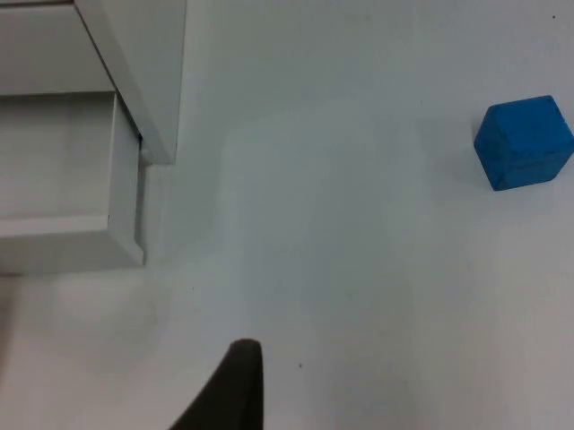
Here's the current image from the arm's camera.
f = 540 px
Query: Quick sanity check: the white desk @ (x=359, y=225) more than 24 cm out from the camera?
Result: yes
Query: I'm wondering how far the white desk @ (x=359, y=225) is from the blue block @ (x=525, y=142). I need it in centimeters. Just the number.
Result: 13.5
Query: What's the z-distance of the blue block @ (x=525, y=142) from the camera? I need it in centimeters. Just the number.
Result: 40.1
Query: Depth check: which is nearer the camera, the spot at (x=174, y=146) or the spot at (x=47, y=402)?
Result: spot at (x=47, y=402)
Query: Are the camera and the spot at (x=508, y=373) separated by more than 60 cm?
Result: no
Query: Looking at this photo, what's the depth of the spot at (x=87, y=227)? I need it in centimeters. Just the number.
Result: 35.6
